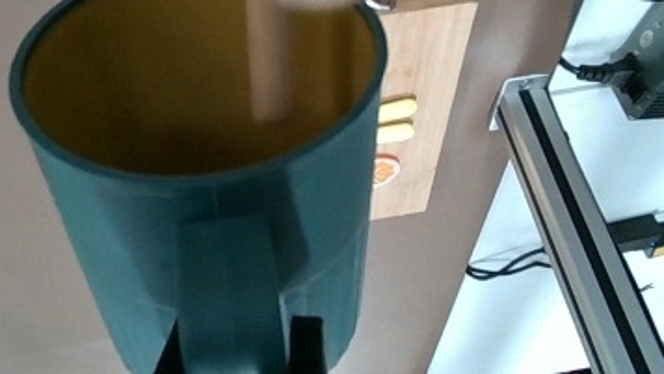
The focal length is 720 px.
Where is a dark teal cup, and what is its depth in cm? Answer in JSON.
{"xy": [218, 224], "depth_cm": 12.8}
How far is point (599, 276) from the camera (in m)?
0.531
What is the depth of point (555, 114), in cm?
62.3
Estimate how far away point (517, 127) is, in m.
0.617
